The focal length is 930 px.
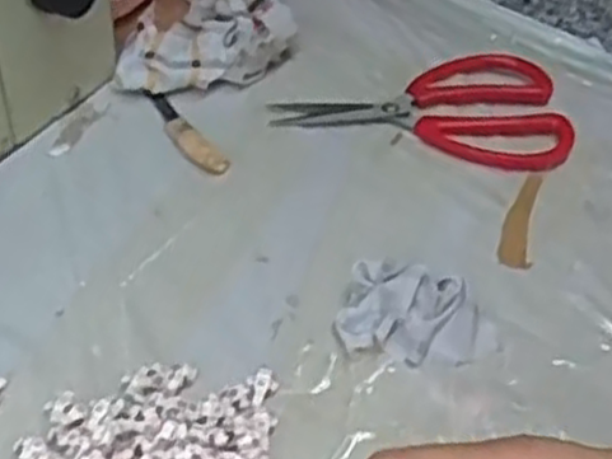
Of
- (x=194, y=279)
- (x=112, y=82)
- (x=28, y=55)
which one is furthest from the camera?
(x=112, y=82)

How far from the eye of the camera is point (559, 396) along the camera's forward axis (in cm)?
39.7

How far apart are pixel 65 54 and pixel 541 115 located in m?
0.266

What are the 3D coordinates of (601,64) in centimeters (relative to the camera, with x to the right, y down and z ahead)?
(19.4, -10.9, 60.4)

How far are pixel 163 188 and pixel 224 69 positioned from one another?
0.095m

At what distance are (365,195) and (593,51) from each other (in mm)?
234

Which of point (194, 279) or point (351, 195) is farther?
point (351, 195)

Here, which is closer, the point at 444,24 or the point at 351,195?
the point at 351,195

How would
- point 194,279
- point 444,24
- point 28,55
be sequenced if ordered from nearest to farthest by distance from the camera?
point 194,279 < point 28,55 < point 444,24

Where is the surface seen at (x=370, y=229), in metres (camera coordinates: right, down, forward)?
(0.032, 0.000, 0.461)

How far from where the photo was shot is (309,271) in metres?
0.438

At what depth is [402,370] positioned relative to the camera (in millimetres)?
397

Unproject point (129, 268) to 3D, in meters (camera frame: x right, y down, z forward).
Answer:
(-0.082, 0.018, 0.436)

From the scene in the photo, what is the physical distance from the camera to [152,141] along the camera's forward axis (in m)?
0.508

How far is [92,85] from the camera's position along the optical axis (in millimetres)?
526

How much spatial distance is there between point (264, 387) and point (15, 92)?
0.683 ft

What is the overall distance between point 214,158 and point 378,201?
0.089m

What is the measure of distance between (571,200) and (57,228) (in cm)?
26.3

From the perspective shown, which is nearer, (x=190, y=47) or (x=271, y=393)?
(x=271, y=393)

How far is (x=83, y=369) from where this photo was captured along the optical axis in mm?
392

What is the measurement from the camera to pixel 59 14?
0.465 m

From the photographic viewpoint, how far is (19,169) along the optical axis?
1.586 feet

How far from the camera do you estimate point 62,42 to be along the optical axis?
19.32 inches
